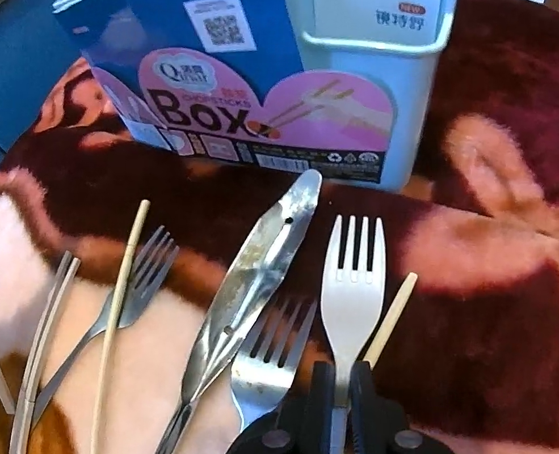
How much distance separates the camera from the single chopstick located at column 116, row 310 in inches? Return JSON.
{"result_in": 6.1}

For this image, determine the depth of the metal fork located at column 270, row 344. Report lengths in inches. Return JSON.
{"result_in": 5.1}

Is the blanket-covered worktop located at column 537, row 241 less than 7 inches out from the lens? Return JSON.
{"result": true}

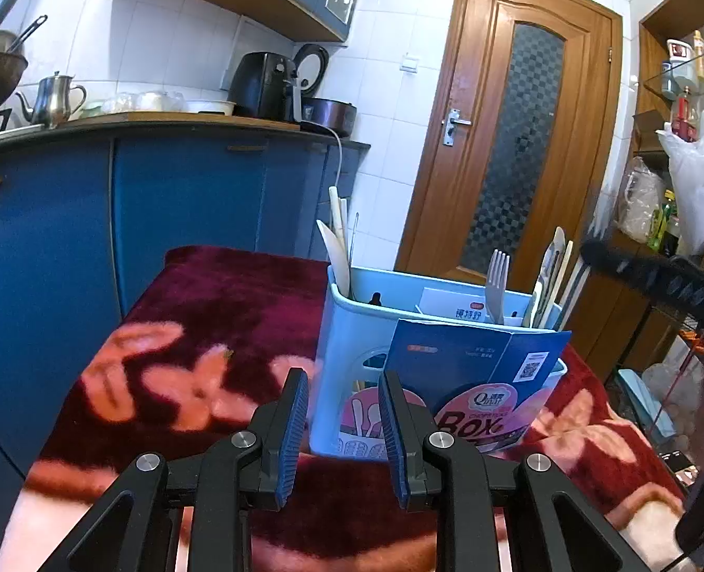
How much distance separates the camera from the air fryer located at column 265, row 83 in inches? Return JSON.
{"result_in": 36.6}

For this image, determine the depth of the wooden door located at column 520, row 130. Report lengths in inches. Return JSON.
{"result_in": 46.4}

Is the light blue utensil caddy located at column 347, row 312 less than 12 inches out from the lens? Return JSON.
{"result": true}

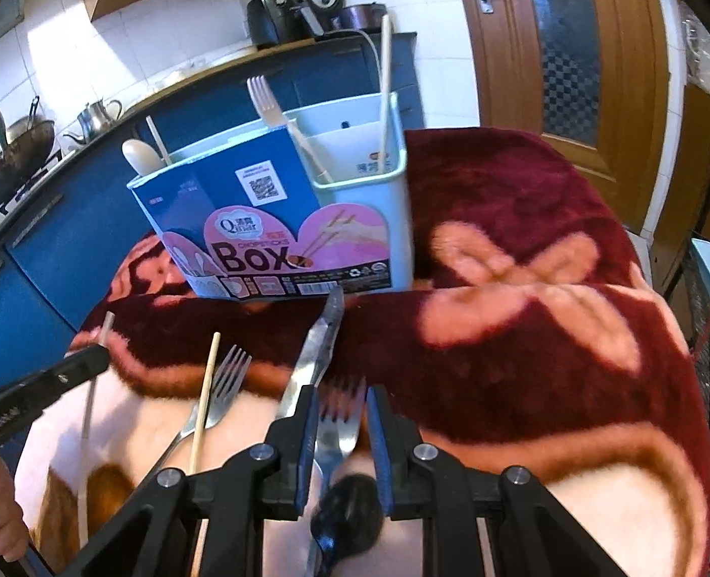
How much distance separates the camera from the point at column 321, row 380 in inches? Return JSON.
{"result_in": 6.3}

For this image, determine the depth of the knife located at column 314, row 349. Report lengths in inches. Return JSON.
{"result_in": 6.6}

Is the chopstick located at column 203, row 404 less than 10 inches out from the lens? Return JSON.
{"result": true}

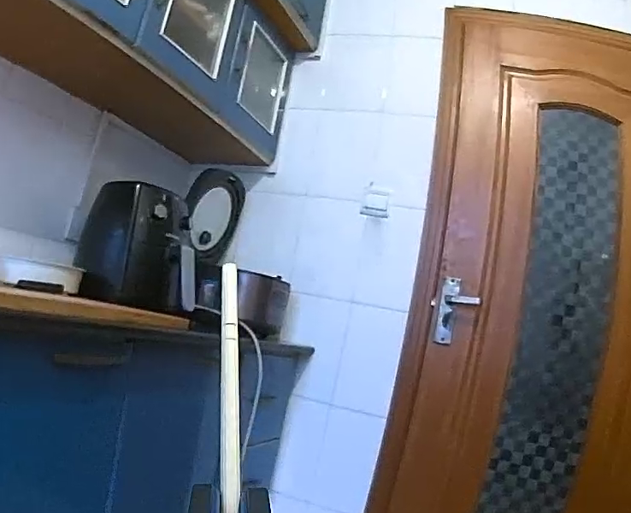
How much distance separates the camera from the point at column 179, row 457 in inches? Return JSON.
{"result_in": 36.9}

For this image, determine the depth of the point at column 565, row 418. Report lengths in inches. Return JSON.
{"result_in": 49.2}

Is the point at column 44, row 383 less than 50 inches out from the lens? Return JSON.
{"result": true}

